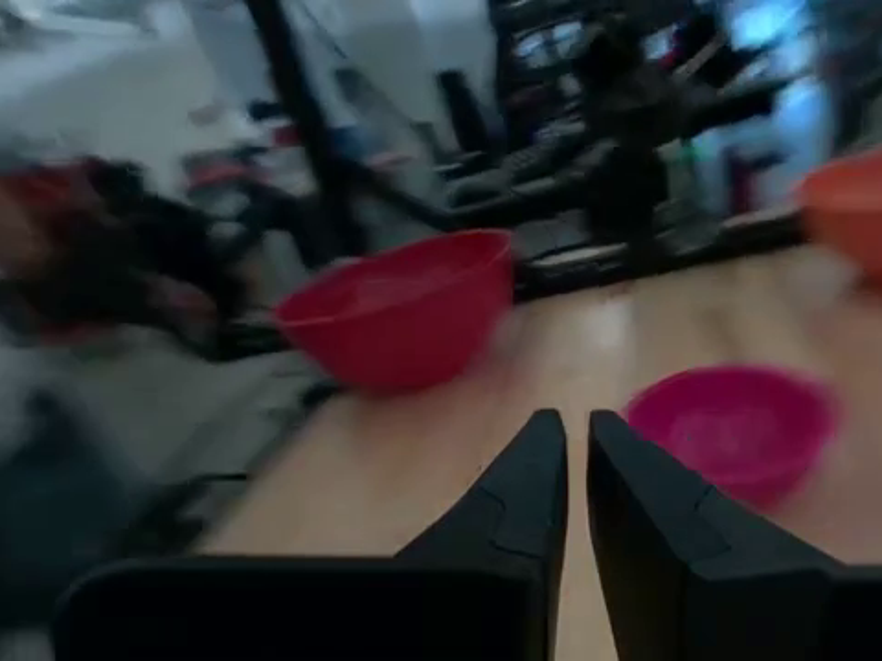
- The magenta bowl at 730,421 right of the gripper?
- Yep.
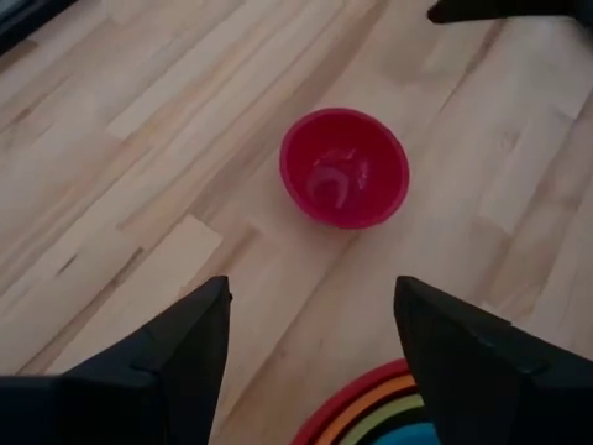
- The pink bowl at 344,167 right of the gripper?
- Yep.
